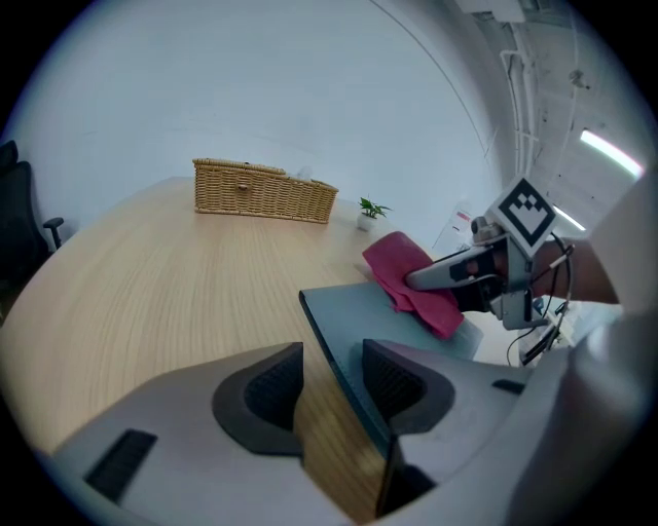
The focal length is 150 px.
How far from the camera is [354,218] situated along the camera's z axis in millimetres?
556

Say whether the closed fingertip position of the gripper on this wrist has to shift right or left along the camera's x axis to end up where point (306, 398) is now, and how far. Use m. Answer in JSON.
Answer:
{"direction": "left", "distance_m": 0.023}

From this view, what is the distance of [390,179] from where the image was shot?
1.036m

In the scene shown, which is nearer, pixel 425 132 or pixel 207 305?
pixel 207 305

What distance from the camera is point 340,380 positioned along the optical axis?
9.7 centimetres

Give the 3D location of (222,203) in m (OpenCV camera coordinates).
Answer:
(-0.211, -0.119, 0.258)

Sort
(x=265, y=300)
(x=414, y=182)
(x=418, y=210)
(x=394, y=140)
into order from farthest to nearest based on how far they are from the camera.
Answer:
(x=418, y=210), (x=414, y=182), (x=394, y=140), (x=265, y=300)

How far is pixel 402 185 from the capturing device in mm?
1118

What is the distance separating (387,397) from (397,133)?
1325mm

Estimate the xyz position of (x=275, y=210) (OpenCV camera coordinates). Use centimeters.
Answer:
(-11.8, -11.7, 31.5)

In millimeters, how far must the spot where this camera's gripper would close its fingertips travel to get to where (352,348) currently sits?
23

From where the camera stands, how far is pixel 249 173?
0.815 ft

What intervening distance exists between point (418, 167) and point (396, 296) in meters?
1.407

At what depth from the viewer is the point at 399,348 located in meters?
0.077

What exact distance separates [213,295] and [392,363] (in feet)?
0.505

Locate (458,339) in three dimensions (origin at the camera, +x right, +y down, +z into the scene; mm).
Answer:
(151, 89, 139)

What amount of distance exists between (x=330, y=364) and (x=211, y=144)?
36.64 inches

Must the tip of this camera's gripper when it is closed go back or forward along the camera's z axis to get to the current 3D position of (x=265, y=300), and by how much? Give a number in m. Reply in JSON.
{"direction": "forward", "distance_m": 0.033}

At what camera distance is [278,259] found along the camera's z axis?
0.204 meters

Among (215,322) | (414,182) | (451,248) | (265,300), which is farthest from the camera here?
(451,248)

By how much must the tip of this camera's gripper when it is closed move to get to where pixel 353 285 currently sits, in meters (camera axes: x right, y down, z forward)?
(0.021, -0.027, 0.078)

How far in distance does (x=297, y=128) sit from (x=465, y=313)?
981mm

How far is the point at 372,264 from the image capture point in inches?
8.58

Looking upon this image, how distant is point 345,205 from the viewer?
737 mm

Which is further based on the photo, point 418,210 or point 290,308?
point 418,210

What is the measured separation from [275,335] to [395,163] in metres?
1.291
